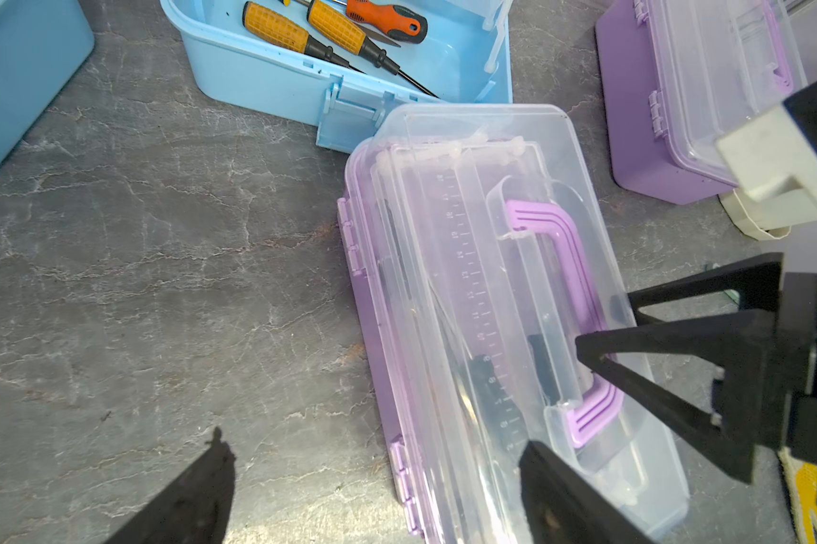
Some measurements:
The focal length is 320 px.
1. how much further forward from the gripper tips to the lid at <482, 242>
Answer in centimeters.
9.9
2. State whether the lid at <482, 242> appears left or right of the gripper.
right
